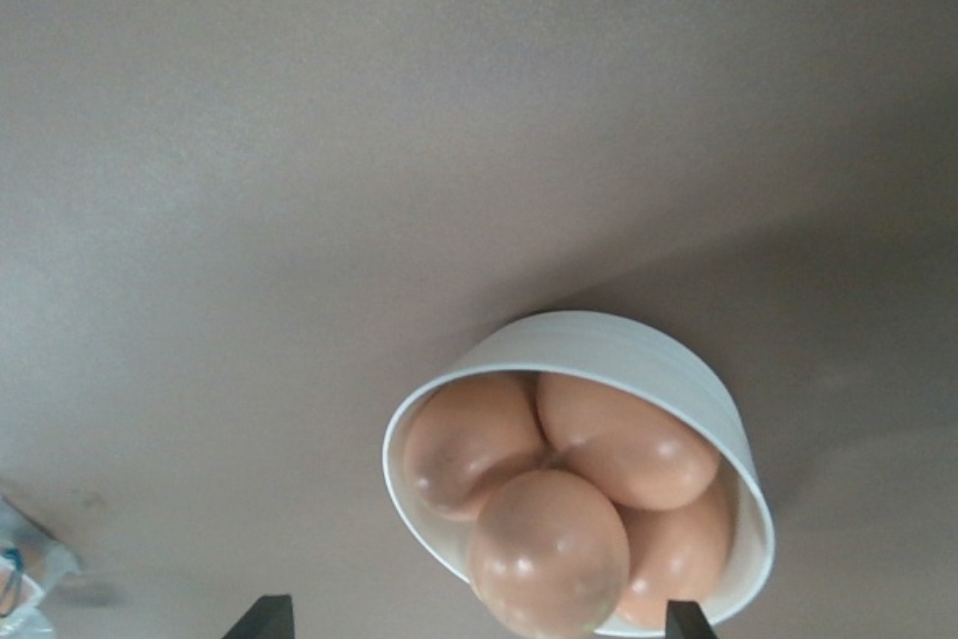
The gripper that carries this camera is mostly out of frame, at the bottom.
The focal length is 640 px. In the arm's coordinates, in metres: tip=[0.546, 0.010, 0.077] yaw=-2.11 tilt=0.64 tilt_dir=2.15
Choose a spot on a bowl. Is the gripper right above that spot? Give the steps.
Bowl: pixel (612, 350)
Where the gripper would land: (495, 589)
Offset right in the image ≈ 0.018 m
Offset up in the image ≈ 0.053 m
Image right, in the arm's axes = (cos(yaw), sin(yaw)) = (cos(-2.11), sin(-2.11)) = (-0.513, -0.858)
Image up, in the arm's axes = (-sin(yaw), cos(yaw)) = (0.858, -0.513)
Move = offset right · image right + offset up · image up = 0.018 · (-0.513, -0.858) + 0.053 · (0.858, -0.513) = (0.036, -0.043) m
New position = tip + move = (0.546, 0.010) + (0.036, -0.043) = (0.582, -0.033) m
Length of the move = √(0.036² + (-0.043)²) = 0.056 m
Lined up (within 0.02 m)? 0.056 ≥ 0.02, so no
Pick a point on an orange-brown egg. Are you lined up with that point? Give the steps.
Orange-brown egg: pixel (474, 435)
Where the gripper would land: (495, 589)
Offset right in the image ≈ -0.017 m
Offset up in the image ≈ 0.023 m
Image right, in the arm's axes = (cos(yaw), sin(yaw)) = (cos(-2.11), sin(-2.11)) = (-0.513, -0.858)
Image up, in the arm's axes = (-sin(yaw), cos(yaw)) = (0.858, -0.513)
Move = offset right · image right + offset up · image up = -0.017 · (-0.513, -0.858) + 0.023 · (0.858, -0.513) = (0.028, 0.003) m
New position = tip + move = (0.546, 0.010) + (0.028, 0.003) = (0.574, 0.013) m
Length of the move = √(0.028² + 0.003²) = 0.028 m
Lined up (within 0.02 m)? 0.028 ≥ 0.02, so no
